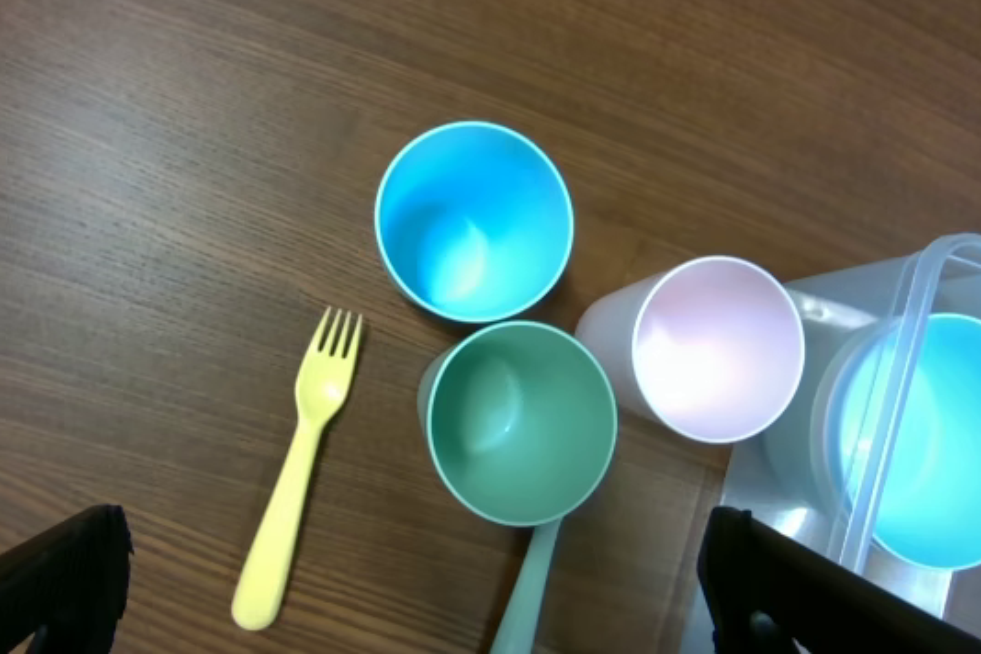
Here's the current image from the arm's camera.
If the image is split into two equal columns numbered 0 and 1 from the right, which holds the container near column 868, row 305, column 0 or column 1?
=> column 0
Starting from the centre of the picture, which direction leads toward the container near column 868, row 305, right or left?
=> right
